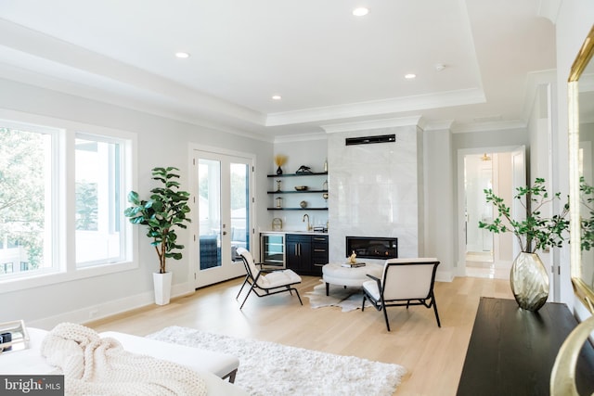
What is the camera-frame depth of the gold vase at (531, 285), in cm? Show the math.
Edges: (529, 252), (529, 311)
Physical size across the view: about 32.1 cm
Size in pixels = 311 - 252 = 59 px
Focal length: about 390 px
Depth = focal length * physical size / size in pixels = 390 * 32.1 / 59 = 212.2 cm
